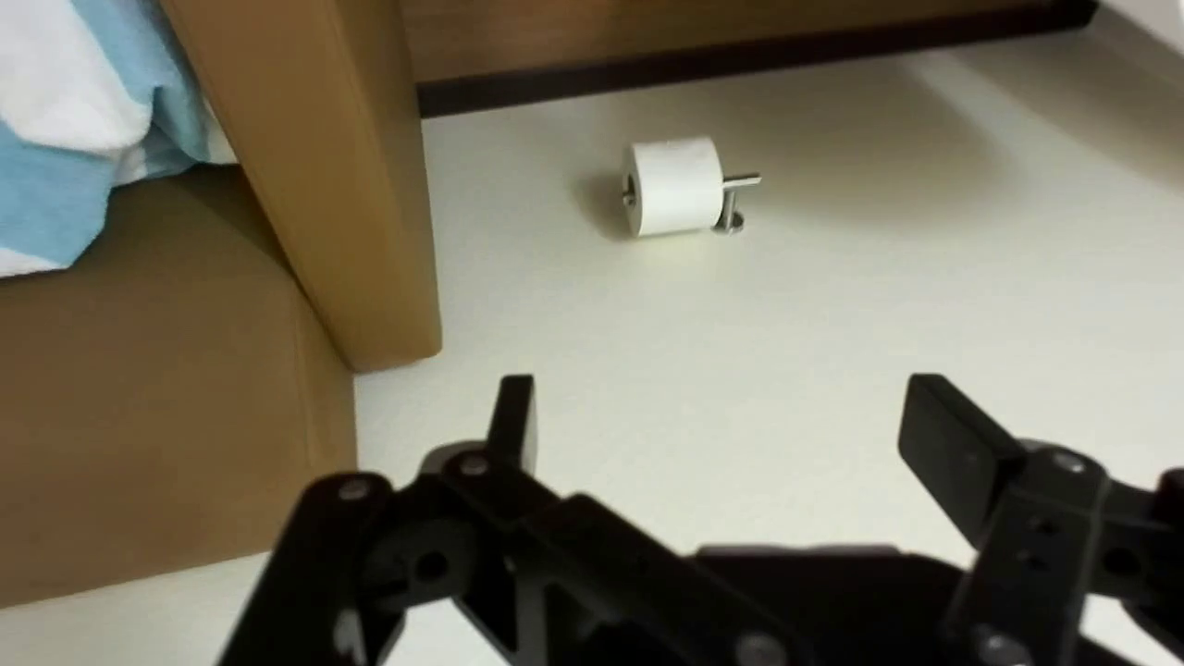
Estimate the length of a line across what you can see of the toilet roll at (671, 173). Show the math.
Actual size ~ 11.1 cm
Opposite edges: (668, 141), (677, 231)
Apparent size = sqrt((677 - 668)**2 + (231 - 141)**2) = 90 px
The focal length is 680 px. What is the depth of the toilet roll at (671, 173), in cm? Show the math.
Distance = focal length * actual size / apparent size = 680 * 11.1 / 90 = 83.9 cm
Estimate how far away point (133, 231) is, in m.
0.600
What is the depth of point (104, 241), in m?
0.593
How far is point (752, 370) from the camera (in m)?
0.744
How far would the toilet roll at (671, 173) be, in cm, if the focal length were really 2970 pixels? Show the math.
Distance = focal length * actual size / apparent size = 2970 * 11.1 / 90 = 366.3 cm
